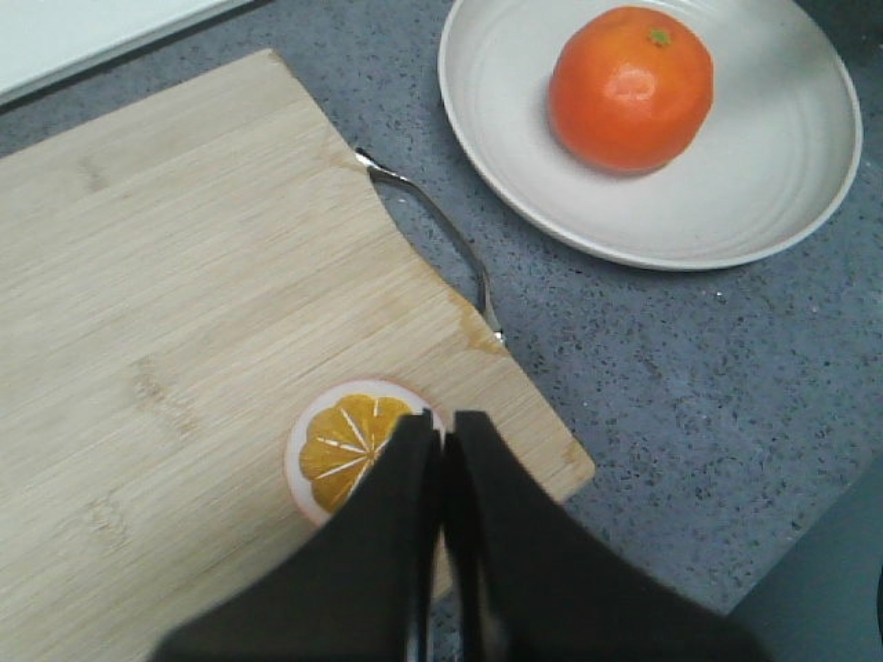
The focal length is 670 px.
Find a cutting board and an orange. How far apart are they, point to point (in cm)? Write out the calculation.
Cutting board: pixel (207, 265), depth ≈ 26.7 cm
Orange: pixel (632, 76), depth ≈ 28.1 cm
Offset across the image ≈ 18.8 cm
Depth offset = 28.1 - 26.7 = 1.4 cm
Total distance = √(offset across the image² + depth offset²) = √(18.8² + 1.4²) = 18.9 cm
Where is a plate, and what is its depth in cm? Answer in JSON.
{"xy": [767, 168], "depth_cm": 33.6}
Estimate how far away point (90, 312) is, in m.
0.255
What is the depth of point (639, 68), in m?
0.281
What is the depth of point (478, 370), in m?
0.258
